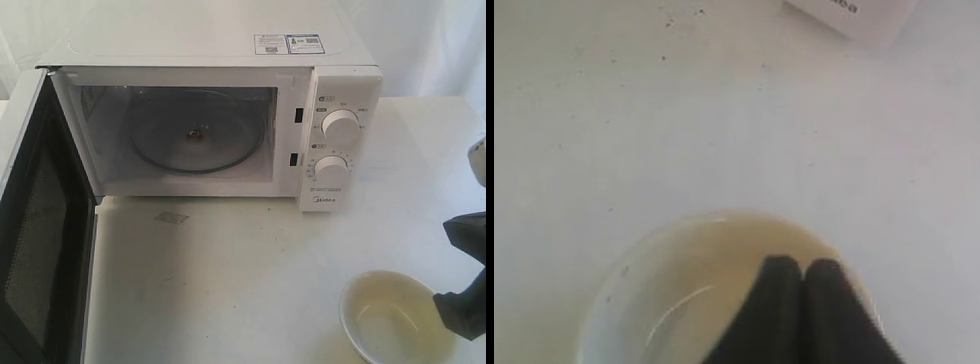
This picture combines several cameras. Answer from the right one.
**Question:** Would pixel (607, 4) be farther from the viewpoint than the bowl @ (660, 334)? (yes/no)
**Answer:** Yes

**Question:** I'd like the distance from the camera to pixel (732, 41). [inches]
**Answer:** It's roughly 16.6in from the lens.

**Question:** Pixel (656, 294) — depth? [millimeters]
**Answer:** 343mm, roughly.

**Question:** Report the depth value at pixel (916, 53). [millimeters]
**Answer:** The depth is 429mm.

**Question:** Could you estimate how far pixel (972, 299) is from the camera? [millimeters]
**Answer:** The depth is 363mm.

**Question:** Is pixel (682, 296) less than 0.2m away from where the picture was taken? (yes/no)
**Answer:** No

